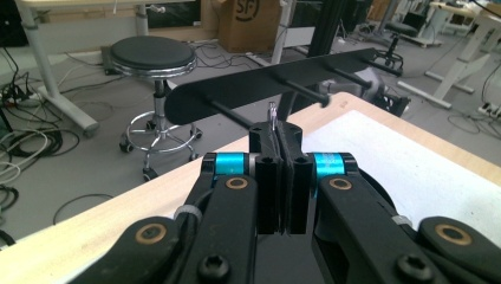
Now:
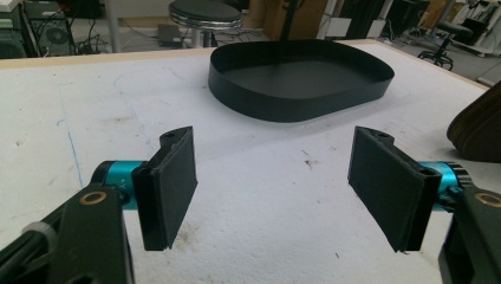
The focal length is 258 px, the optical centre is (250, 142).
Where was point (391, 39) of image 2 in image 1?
[344, 37]
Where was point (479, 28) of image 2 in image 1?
[419, 22]
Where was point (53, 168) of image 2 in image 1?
out of view
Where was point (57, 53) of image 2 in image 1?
out of view
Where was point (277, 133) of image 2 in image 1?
out of view
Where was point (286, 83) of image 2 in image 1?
[274, 258]
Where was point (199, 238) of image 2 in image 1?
out of view
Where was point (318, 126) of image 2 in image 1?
out of view
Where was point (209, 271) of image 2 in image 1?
out of view
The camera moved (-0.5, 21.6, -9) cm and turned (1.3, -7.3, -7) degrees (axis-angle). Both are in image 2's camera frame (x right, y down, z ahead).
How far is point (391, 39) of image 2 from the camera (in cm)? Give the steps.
Same point in image 1: (344, 37)
Lens distortion: small
With the camera's turn undone = (344, 37) rotated by (-1.3, 7.3, 7) degrees = (395, 53)
Parallax in y = 53 - 39 = 14 px
Pixels from centre = 53 - 142 = -89 px
Depth = (focal length * move down - pixels from centre * move ahead) / parallax = (258 * 21.6 - (-89) * (-9)) / 14 = (5572.8 - 801) / 14 = 4771.8 / 14 = 340.8 cm
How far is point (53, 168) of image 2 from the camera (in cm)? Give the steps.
Same point in image 1: out of view, so can't triangulate
Estimated depth: about 18.1 cm
